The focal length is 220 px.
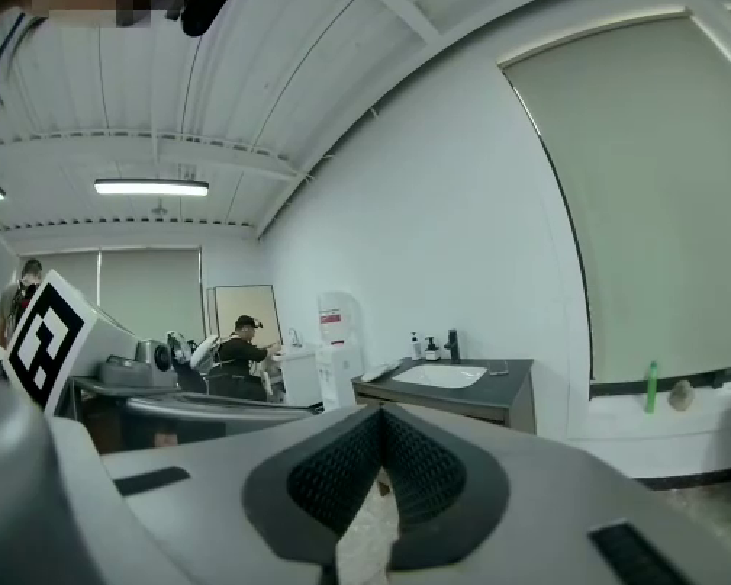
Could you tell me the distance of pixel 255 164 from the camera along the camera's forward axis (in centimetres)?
203.5

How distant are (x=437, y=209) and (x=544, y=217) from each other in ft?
1.99

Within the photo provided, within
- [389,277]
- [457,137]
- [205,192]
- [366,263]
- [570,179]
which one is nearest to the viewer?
[570,179]

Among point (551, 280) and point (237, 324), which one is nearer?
point (551, 280)

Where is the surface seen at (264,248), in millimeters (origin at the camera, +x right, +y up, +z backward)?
(-1819, 788, -3778)

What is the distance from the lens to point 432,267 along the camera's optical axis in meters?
1.29

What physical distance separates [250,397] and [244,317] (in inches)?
34.06

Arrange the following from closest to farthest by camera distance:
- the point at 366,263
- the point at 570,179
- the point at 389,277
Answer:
the point at 570,179 → the point at 389,277 → the point at 366,263

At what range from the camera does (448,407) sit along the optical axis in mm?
716

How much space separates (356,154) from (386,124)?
39.3cm

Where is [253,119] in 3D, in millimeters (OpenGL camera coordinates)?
(-1048, 1577, -1619)

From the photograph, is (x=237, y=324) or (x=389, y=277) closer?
(x=389, y=277)

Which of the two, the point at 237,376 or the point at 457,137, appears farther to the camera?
the point at 237,376

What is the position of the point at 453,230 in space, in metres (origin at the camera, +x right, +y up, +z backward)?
(0.497, 0.361, -1.173)

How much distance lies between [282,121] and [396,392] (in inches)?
93.71

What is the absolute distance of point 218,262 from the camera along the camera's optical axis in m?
3.41

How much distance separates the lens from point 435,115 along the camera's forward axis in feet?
3.90

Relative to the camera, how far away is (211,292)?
10.600 feet

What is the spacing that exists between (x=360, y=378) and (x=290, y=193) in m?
2.48

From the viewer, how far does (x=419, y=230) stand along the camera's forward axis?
4.419 ft

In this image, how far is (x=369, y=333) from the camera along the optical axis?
5.750 feet

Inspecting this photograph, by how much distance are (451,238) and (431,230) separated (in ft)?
0.50

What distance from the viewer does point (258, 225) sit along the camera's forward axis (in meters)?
3.66
